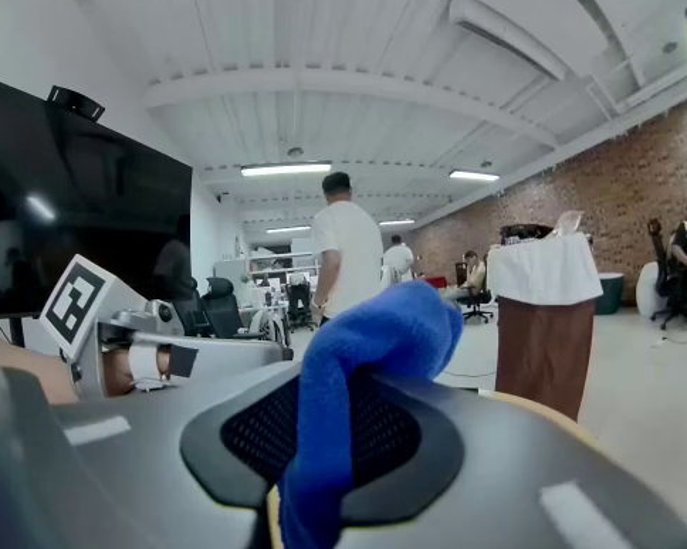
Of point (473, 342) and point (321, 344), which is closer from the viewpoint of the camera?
point (321, 344)

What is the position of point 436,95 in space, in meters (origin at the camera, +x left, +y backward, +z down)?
(-1.039, -1.786, -1.899)

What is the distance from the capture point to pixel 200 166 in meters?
2.604

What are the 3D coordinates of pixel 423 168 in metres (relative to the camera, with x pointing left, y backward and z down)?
(-1.545, -3.673, -1.992)

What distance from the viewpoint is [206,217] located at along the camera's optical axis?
295.6cm

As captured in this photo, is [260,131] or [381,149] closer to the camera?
[260,131]

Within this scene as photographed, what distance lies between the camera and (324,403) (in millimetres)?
78

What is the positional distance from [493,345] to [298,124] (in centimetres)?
354.5

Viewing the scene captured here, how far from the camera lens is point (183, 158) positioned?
2126 millimetres

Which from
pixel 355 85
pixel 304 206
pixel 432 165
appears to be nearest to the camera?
pixel 355 85

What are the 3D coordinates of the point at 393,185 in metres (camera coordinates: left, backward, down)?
(-1.089, -4.282, -1.886)

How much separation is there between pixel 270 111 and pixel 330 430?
272.5cm

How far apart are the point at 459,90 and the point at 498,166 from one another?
2.657 meters

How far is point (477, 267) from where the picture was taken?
324.7 centimetres

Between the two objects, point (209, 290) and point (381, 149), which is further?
point (381, 149)

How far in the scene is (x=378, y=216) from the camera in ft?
16.872

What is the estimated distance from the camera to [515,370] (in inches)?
29.79

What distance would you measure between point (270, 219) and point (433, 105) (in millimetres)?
3782

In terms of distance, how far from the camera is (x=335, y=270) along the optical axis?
0.985 m

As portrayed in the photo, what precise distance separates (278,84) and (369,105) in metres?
1.107

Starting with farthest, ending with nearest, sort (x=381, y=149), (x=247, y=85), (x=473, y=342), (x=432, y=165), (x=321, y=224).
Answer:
(x=432, y=165), (x=381, y=149), (x=473, y=342), (x=247, y=85), (x=321, y=224)

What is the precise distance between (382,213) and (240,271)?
3.597 m

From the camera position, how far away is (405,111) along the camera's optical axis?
7.111 feet
